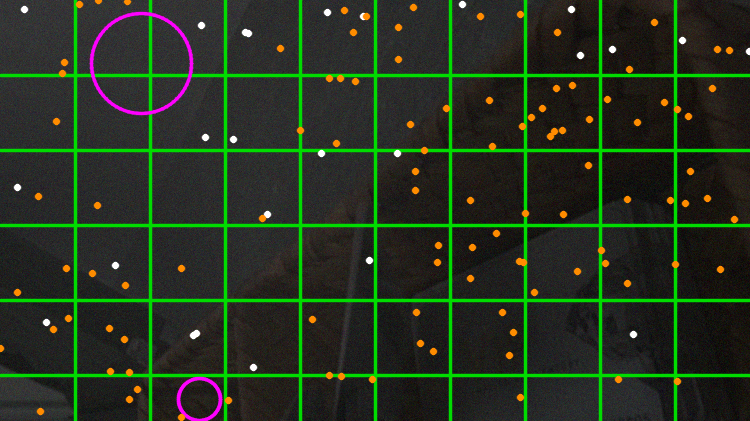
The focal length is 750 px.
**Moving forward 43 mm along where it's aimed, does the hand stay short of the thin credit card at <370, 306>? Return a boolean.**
false

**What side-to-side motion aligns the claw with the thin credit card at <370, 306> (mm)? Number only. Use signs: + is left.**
-7

